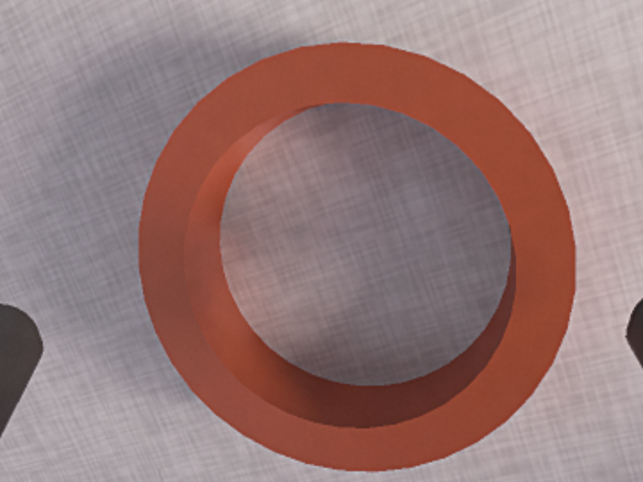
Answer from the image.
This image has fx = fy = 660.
Q1. Check: the spot at <200, 249> nearer than 100 mm to camera? True or false?
A1. False

Q2. What distance is the spot at <345, 322> from the camera at? Reply in plain English.
A2. Somewhere near 178 mm.

Q3. Is the spot at <99, 268> further back in the scene than the spot at <359, 425>? True or false?
A3. True

Q4. quick q: the spot at <47, 457> farther from cam than the spot at <200, 61>? True or false?
A4. True

Q5. From the camera's point of view, is the spot at <308, 450> more than 300 mm away? True or false?
A5. False

Q6. how far the spot at <345, 322> from the spot at <200, 249>
Reply in plain English.
A6. 43 mm

Q7. I want to know how far the spot at <308, 450> is from the spot at <99, 268>. Reply in plain English.
A7. Roughly 80 mm in a straight line.

